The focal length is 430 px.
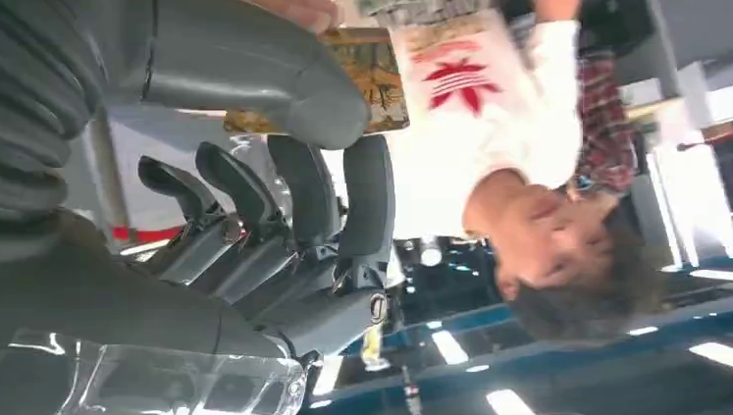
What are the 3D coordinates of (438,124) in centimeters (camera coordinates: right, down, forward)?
(13.3, -15.6, 80.1)

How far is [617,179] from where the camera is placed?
6.821ft

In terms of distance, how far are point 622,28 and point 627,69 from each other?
0.765 feet

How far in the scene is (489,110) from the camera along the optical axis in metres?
0.800

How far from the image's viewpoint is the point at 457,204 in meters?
0.819

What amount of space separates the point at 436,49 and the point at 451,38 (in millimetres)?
37

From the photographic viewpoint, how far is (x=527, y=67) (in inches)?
33.63

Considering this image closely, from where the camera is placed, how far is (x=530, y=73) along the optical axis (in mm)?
851

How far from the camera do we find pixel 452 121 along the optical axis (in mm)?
798

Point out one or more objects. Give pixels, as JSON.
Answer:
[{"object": "card", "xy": [370, 77]}]

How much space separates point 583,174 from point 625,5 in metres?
1.101

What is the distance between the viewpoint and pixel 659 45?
242.3cm

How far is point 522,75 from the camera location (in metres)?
0.829

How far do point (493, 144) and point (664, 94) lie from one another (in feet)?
7.555

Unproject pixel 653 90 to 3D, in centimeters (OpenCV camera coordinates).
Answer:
(164.2, -67.0, 247.2)
